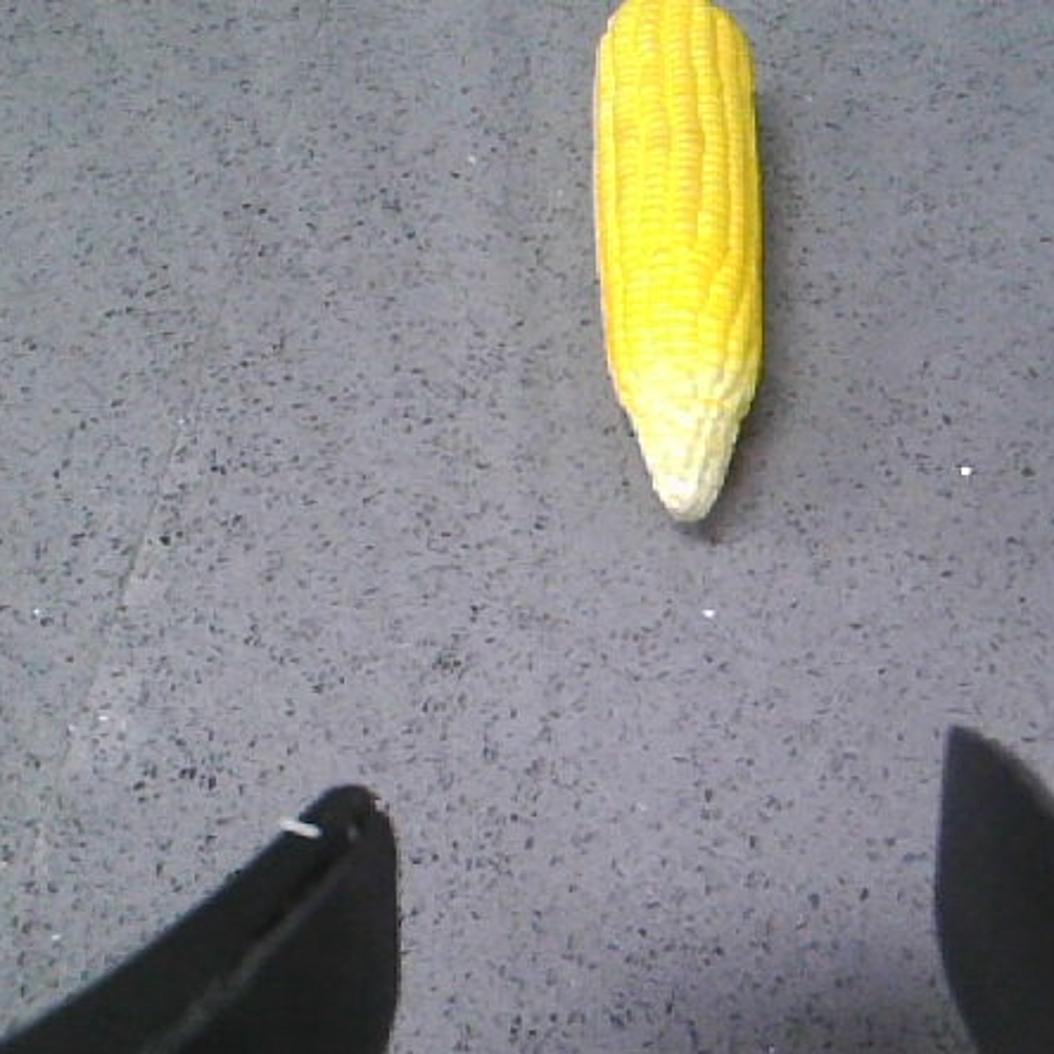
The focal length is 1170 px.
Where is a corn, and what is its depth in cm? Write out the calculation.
Position in the image: (677, 167)
Endpoints: (599, 261), (760, 261)
Span in the image = 760 - 599 = 161 px
Physical span ≈ 4.5 cm
Distance from the camera = focal length · physical span / span in the image = 1170 · 4.5 / 161 = 32.7 cm
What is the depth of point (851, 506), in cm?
32.3
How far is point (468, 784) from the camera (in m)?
0.276
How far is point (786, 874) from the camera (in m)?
0.268
